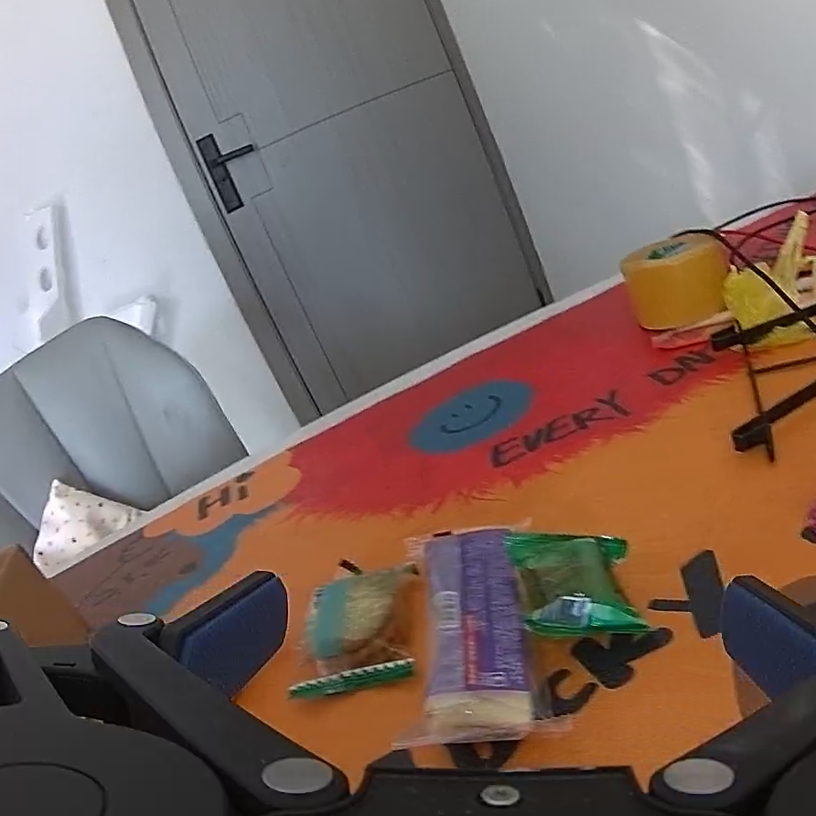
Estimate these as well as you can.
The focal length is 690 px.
- How far should the jaws open to grab the purple plastic snack bar?
- 0.040 meters
- Give the depth of the green foil packet relative to the camera.
- 0.270 meters
- Let me know the depth of the purple plastic snack bar.
- 0.267 meters
- What's the distance to the beige seed cake from the camera position?
- 0.314 meters
